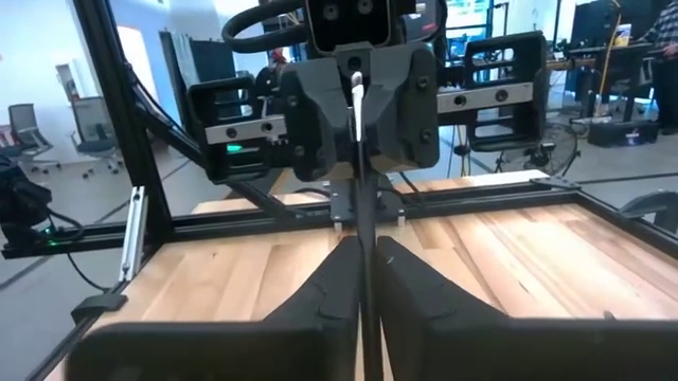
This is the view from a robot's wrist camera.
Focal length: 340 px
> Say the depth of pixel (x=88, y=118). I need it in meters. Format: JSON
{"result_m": 3.80}
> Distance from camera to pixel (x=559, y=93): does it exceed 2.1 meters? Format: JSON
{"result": true}
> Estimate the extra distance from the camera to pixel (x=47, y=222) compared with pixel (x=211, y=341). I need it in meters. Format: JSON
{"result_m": 0.57}
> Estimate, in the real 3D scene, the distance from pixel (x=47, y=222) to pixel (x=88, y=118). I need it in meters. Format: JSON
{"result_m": 4.00}
